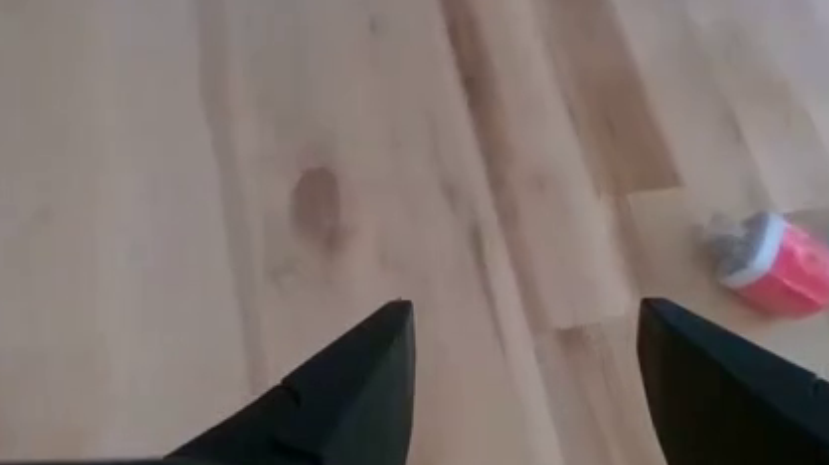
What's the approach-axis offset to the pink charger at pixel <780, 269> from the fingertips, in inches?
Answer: 4.6 in
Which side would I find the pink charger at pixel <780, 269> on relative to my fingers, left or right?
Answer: right
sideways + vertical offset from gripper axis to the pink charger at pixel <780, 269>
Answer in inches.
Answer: right by 3.9 in / down by 1.8 in
